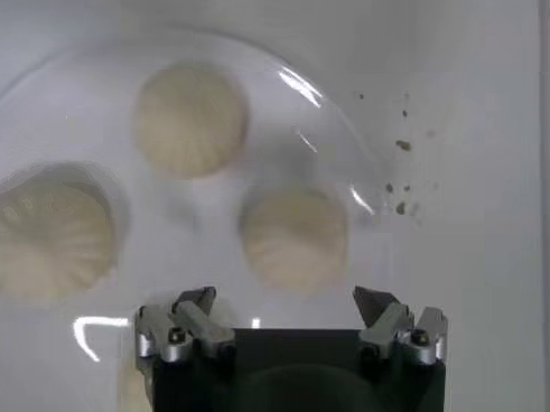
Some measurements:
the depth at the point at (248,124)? The point at (248,124) sits about 29.2 cm away.
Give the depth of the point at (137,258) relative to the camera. Its depth is about 27.0 cm.
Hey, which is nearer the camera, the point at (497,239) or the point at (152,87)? Should be the point at (152,87).
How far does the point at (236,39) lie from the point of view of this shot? Looks like 29.9 cm.
